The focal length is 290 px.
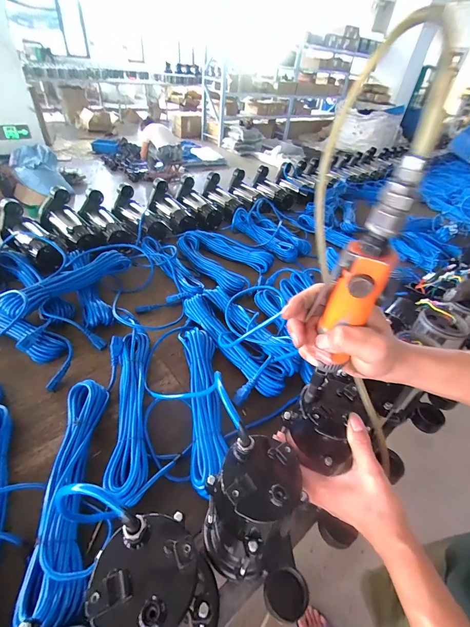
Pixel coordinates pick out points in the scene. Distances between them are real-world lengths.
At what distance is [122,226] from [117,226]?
19 mm

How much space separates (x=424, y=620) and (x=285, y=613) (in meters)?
0.184

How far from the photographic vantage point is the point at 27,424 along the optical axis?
56.0 centimetres

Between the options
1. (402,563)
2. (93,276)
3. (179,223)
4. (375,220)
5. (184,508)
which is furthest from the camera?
(375,220)

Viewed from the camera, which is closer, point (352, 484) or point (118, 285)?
point (352, 484)

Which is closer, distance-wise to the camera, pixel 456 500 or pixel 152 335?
pixel 152 335

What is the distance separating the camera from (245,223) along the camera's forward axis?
1.207 metres

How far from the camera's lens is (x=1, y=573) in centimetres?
39.3

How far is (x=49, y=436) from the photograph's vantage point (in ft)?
1.785

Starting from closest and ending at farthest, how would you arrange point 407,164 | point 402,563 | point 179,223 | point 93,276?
1. point 402,563
2. point 93,276
3. point 179,223
4. point 407,164

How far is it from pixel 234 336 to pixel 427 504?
1227 mm

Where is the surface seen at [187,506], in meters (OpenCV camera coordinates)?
(-0.077, 0.313, 0.473)

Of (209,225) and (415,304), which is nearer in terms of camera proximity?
(415,304)

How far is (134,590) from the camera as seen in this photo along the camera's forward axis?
0.231m

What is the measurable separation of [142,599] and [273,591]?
0.240m

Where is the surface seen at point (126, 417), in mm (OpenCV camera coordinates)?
(-198, 190, 531)

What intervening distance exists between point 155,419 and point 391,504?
1.352ft

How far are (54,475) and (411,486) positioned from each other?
1426 millimetres

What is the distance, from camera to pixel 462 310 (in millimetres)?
652

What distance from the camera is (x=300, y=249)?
3.552 ft

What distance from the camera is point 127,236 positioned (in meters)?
1.017

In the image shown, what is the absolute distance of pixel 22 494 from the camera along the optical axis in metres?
0.463

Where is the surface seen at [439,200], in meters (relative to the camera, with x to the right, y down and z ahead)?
(1.256, -0.690, 1.786)
